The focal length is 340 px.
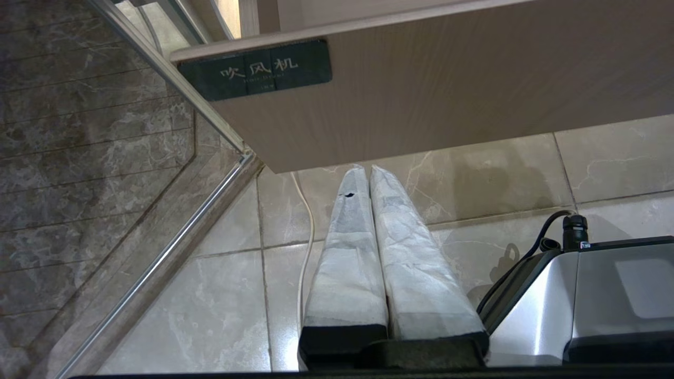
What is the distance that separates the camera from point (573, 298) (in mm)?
352

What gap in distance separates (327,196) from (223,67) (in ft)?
1.431

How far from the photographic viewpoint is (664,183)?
1.965 feet

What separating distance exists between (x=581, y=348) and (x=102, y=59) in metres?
0.925

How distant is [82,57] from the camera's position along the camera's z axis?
706 millimetres

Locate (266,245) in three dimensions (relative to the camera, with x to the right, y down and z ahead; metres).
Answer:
(-0.121, 0.081, 0.619)

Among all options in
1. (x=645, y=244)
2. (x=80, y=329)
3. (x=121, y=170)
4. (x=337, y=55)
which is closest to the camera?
(x=337, y=55)

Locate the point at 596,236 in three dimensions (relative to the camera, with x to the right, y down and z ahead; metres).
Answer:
(0.458, 0.060, 0.585)

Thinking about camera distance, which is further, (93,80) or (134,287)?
(93,80)

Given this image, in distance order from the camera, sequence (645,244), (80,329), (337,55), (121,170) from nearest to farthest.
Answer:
(337,55), (645,244), (80,329), (121,170)

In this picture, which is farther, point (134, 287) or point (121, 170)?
point (121, 170)

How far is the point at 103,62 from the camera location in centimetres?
70.0

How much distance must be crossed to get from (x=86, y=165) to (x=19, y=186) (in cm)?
12.8

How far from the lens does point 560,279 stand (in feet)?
1.174

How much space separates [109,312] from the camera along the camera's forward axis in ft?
1.849

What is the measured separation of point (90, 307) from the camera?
577 mm

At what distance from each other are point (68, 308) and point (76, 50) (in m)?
0.523

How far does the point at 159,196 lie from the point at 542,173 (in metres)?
0.706

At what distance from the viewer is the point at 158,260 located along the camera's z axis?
577mm

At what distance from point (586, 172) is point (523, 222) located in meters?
0.155

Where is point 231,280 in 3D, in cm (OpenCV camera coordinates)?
(-17.9, 13.9, 60.1)

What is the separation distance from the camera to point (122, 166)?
2.109 ft
